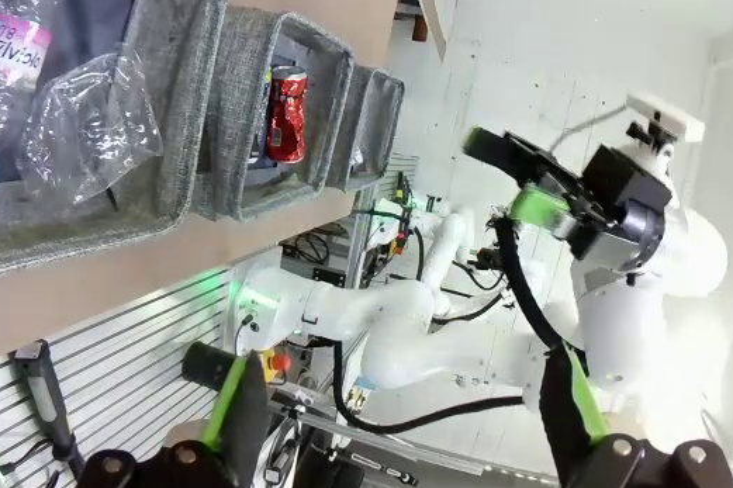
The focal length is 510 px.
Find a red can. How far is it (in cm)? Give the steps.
Pixel: (287, 146)
Edges: (286, 162), (288, 66)
Size in the image = √((288 − 286)² + (162 − 66)²) = 96 px
True size ≈ 12.9 cm
Depth = focal length × true size / size in the image = 510 × 12.9 / 96 = 68.5 cm
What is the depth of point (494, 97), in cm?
344.0
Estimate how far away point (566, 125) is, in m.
3.36
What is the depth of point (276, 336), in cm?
105.6
